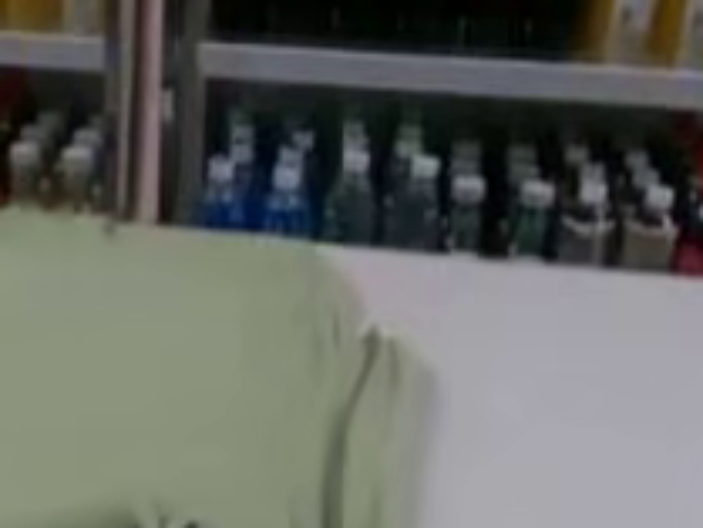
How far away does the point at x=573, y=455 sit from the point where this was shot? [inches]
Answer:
19.5
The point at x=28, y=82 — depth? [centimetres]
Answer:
151.7
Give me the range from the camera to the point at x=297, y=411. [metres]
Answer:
0.494
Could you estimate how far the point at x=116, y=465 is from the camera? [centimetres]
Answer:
44.5
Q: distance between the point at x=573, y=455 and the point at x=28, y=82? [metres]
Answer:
1.204
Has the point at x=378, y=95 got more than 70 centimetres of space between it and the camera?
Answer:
Yes
